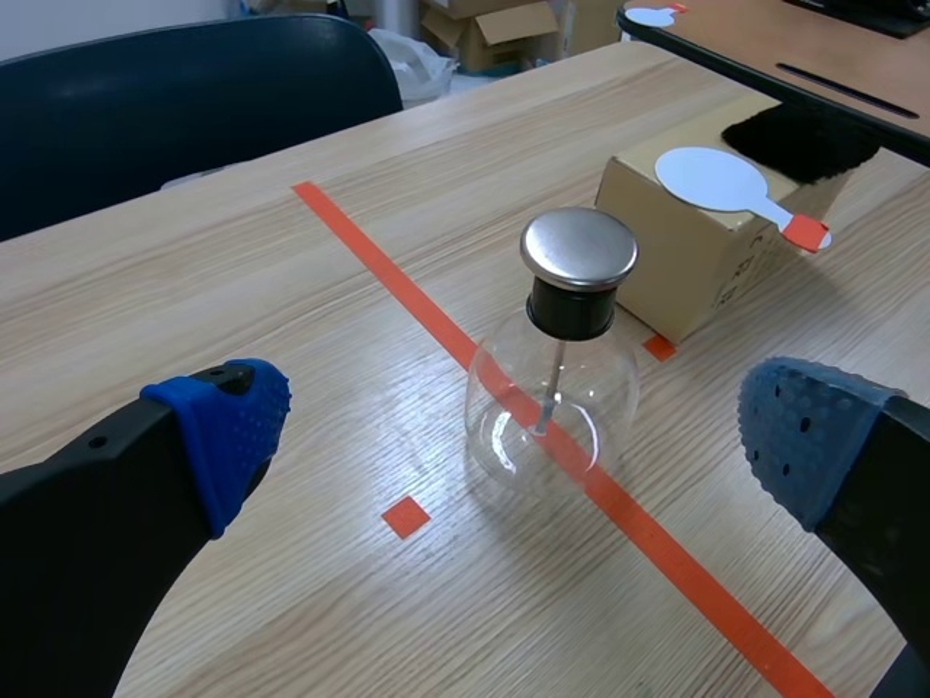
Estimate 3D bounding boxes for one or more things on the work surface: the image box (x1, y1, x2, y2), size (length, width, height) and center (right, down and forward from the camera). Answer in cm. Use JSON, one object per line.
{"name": "clear glass bottle", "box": [465, 208, 638, 497], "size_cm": [8.0, 6.3, 15.2], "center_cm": [4.4, 1.5, 28.5]}

